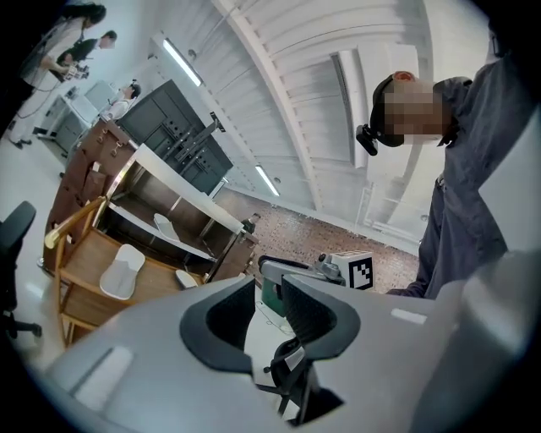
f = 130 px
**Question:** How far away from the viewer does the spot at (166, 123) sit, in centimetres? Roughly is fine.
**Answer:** Around 76 cm.

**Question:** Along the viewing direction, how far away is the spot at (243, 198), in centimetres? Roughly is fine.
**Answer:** The spot at (243, 198) sits about 559 cm away.

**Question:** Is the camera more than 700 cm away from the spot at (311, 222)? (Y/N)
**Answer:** N

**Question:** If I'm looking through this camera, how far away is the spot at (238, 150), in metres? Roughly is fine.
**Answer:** The spot at (238, 150) sits about 3.48 m away.

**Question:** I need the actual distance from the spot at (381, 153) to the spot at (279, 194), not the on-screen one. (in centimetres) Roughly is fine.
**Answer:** That's roughly 296 cm.

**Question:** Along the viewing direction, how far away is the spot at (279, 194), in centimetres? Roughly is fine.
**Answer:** Estimated at 392 cm.

